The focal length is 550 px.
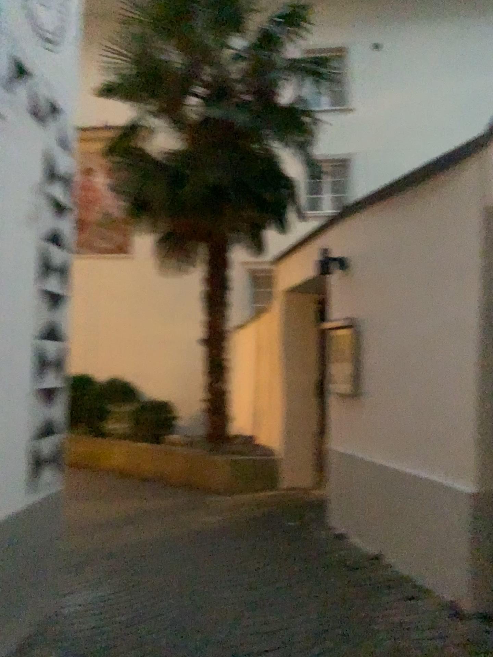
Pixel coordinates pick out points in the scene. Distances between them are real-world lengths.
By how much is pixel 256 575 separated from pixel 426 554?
104 centimetres

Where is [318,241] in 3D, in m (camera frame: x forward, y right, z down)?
(4.78, 0.64, -0.70)

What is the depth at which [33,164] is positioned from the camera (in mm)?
2723

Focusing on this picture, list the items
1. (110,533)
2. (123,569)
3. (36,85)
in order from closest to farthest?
(36,85)
(123,569)
(110,533)

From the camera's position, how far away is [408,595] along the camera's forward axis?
3006 mm

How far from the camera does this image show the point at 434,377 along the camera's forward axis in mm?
3174

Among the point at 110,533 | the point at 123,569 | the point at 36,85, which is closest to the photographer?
the point at 36,85

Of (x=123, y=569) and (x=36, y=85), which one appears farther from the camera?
(x=123, y=569)

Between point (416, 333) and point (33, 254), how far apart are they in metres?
2.24

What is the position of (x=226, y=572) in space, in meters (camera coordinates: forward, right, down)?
(3.48, -0.12, 1.59)

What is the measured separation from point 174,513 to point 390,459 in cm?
228

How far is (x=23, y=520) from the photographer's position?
109 inches

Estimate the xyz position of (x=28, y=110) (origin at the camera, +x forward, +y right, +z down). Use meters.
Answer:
(2.65, -1.05, -1.02)

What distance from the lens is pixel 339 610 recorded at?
2.87m

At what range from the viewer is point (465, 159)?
3.05 m

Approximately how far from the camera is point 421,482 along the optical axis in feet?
10.4

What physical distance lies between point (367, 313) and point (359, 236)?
0.61 metres

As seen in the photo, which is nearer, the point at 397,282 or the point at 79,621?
the point at 79,621

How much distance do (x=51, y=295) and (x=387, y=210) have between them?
228cm

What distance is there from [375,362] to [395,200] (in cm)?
111

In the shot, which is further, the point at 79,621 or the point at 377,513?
the point at 377,513

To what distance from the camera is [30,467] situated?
275 cm

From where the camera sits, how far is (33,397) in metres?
2.76
